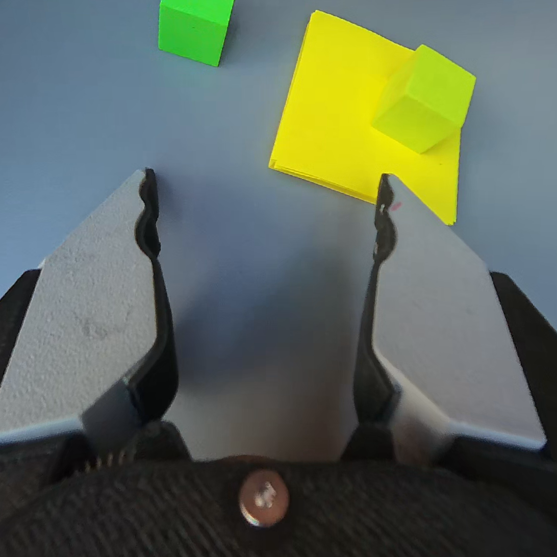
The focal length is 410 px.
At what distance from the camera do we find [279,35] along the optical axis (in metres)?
0.168

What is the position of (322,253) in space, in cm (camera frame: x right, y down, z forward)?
(1.7, -1.2, 16.1)

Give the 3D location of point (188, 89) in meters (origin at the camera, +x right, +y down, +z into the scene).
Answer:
(-0.036, -0.078, 0.154)

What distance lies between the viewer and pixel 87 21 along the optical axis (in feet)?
0.480

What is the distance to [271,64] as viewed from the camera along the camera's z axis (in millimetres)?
165

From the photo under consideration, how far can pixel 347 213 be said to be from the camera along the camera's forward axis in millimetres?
166

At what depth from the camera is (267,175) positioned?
0.159m

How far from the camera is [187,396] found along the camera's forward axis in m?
0.142

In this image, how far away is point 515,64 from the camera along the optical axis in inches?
7.99

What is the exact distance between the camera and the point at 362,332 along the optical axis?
8.0cm

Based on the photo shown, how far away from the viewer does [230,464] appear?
5.8 centimetres

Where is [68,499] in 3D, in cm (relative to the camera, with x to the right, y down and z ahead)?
(-2.5, 2.6, 5.4)
